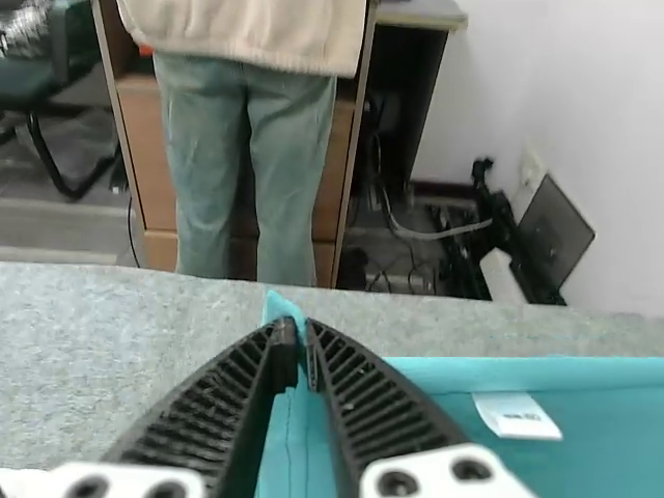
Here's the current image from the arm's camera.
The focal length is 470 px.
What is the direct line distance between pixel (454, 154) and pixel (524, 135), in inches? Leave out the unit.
10.9
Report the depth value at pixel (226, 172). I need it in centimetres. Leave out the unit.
94.2
